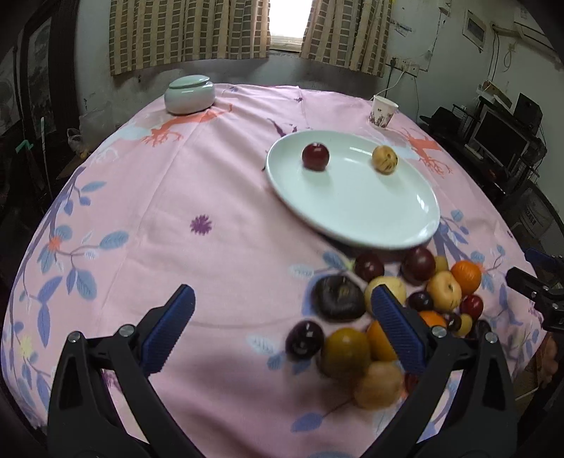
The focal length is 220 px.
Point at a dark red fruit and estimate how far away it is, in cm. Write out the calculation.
Location: (315, 156)
Endpoints: (301, 157), (329, 157)
Size in pixels = 329 - 301 = 28 px
True size: about 3.9 cm
Distance from the camera = focal length * true size / size in pixels = 220 * 3.9 / 28 = 30.6 cm
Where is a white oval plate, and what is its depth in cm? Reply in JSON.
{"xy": [353, 208], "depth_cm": 26.4}
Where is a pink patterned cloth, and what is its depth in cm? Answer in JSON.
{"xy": [176, 197], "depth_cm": 25.0}
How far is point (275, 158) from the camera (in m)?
0.283
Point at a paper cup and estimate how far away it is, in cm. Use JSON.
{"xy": [384, 111], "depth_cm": 45.8}
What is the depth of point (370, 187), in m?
0.300
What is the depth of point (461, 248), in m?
0.244
